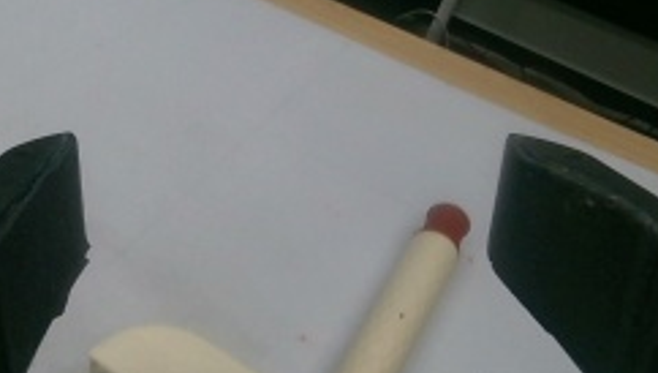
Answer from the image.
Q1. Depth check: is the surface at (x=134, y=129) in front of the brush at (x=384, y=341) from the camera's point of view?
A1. No

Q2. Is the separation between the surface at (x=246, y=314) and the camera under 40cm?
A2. Yes

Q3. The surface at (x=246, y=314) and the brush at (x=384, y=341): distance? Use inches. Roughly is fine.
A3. 2in

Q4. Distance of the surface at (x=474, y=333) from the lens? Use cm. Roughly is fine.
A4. 28cm

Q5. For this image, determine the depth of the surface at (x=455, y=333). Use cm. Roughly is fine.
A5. 28cm

